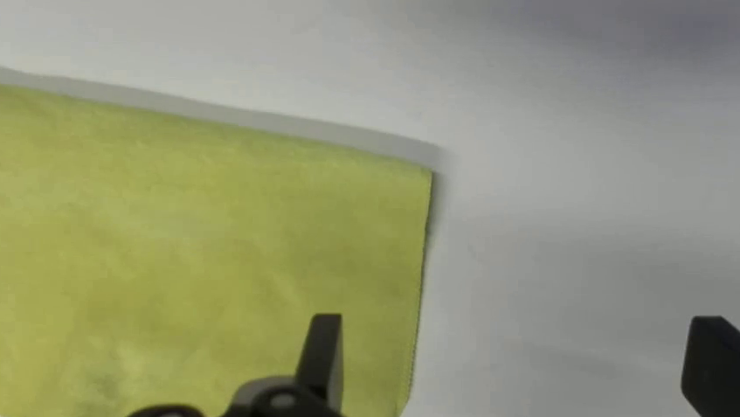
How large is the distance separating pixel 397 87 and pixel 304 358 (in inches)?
6.83

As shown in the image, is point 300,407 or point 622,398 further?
point 622,398

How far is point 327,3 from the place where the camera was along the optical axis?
27.9cm

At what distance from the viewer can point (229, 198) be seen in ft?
0.99

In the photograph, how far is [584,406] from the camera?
299 mm

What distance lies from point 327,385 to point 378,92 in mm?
180

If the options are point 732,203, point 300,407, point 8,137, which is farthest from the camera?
point 8,137

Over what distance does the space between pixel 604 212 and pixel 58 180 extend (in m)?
0.25

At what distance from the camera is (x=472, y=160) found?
28.3 centimetres

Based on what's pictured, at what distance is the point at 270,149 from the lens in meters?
0.30

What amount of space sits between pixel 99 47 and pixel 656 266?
0.27 m

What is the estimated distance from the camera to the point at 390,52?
27.9 cm

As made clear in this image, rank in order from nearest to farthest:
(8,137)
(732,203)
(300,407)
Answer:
(300,407)
(732,203)
(8,137)

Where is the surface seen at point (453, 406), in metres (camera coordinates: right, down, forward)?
(0.041, 0.098, 0.309)

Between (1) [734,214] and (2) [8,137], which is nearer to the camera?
(1) [734,214]

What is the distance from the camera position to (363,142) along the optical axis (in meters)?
0.29

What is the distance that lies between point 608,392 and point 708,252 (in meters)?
0.08

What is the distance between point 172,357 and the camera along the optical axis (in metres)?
0.32

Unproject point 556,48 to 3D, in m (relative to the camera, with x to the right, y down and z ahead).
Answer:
(0.077, -0.066, 0.268)

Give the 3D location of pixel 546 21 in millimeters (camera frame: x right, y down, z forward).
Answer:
(73, -77, 267)

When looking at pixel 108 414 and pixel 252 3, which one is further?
pixel 108 414

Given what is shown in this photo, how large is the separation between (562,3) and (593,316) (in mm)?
137

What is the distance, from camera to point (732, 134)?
263 mm
